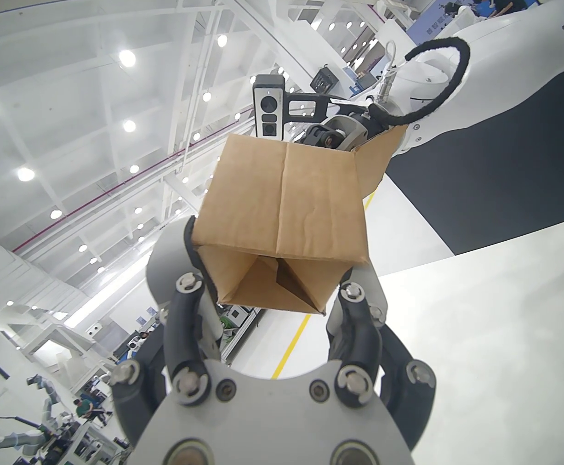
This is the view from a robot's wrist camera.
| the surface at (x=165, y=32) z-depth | 3524 mm. |
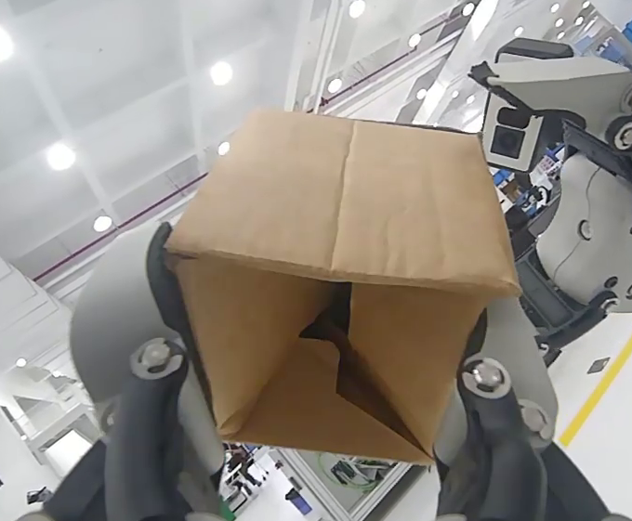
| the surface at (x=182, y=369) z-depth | 87 mm. |
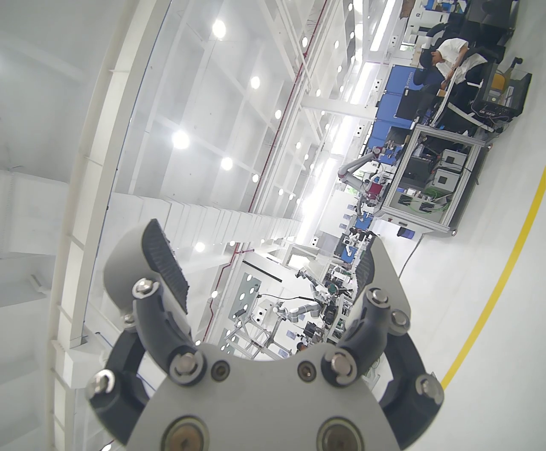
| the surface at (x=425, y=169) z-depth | 2862 mm. |
